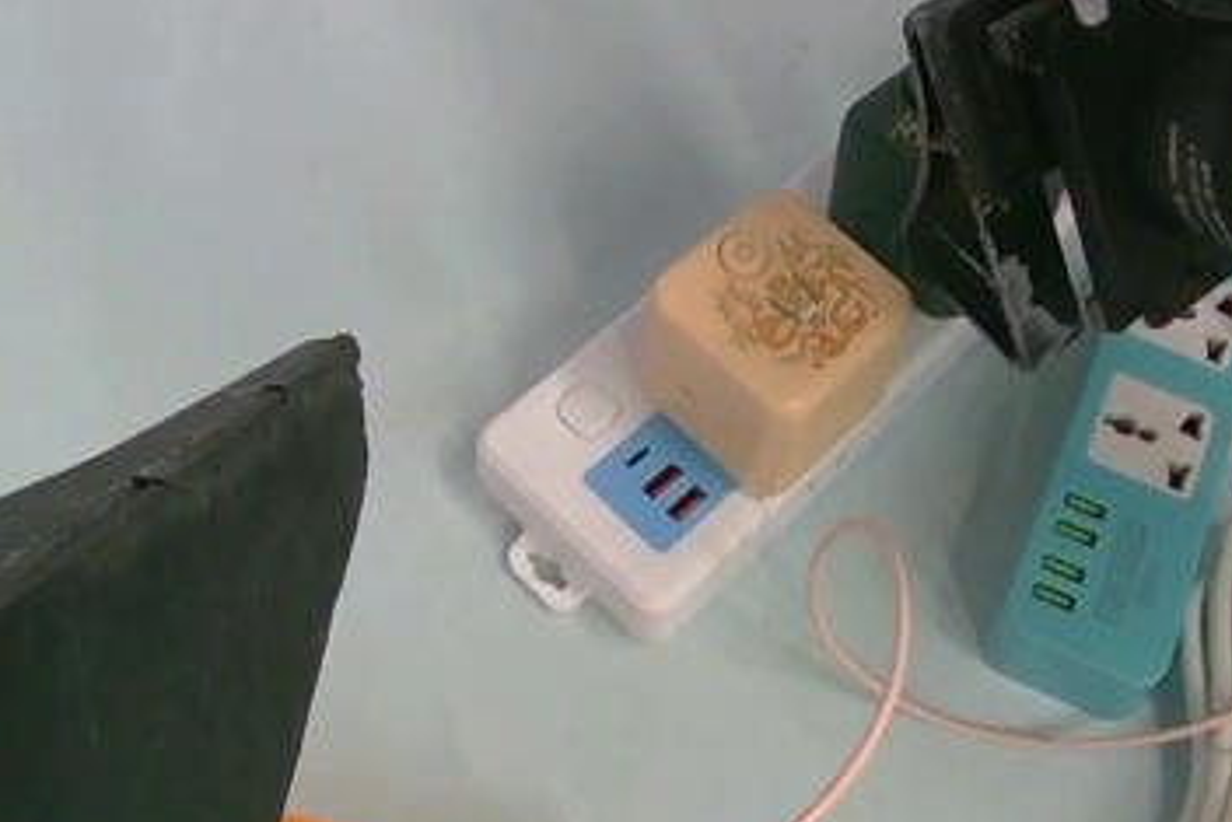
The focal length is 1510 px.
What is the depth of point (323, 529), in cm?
13.6
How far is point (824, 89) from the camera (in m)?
0.569
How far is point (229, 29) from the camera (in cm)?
55.3
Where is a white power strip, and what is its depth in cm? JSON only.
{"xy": [586, 557], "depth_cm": 41.9}
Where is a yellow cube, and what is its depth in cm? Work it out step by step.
Pixel: (771, 313)
Endpoints: (680, 428), (858, 250)
Apparent size = √((858 - 680)² + (428 - 250)²) = 252 px
Real size ≈ 7.1 cm
Depth = focal length · real size / apparent size = 1510 · 7.1 / 252 = 42.5 cm
